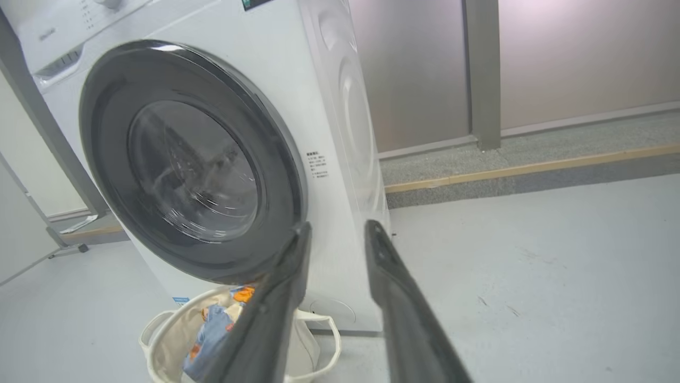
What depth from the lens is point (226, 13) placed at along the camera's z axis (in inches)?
14.95

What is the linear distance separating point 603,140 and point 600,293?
78.0cm

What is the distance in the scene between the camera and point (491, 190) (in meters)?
1.065

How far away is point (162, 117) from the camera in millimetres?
486

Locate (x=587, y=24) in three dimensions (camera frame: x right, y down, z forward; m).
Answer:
(1.013, -0.679, 0.991)

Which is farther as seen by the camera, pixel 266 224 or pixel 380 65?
pixel 380 65

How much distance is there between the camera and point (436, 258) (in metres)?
0.843

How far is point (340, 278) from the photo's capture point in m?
0.559

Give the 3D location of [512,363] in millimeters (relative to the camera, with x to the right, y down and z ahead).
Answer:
(355, 350, 514)

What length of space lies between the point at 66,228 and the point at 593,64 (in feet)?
10.689

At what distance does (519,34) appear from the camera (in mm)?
1060

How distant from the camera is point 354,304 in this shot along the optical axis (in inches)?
23.11

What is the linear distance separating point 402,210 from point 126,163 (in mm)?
966

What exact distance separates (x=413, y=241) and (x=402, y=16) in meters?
0.992

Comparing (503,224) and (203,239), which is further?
(503,224)

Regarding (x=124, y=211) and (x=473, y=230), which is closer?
(x=124, y=211)

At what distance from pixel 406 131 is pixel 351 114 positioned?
0.876 metres

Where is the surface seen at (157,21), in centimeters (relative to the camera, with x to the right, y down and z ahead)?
(-29.3, -27.7, 40.9)

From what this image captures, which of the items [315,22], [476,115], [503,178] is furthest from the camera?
[476,115]

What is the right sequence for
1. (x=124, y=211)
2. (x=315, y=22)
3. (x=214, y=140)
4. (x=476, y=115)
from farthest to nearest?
(x=476, y=115) > (x=124, y=211) > (x=214, y=140) > (x=315, y=22)

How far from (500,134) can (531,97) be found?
0.699 feet

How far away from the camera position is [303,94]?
408mm

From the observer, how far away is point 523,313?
23.76 inches
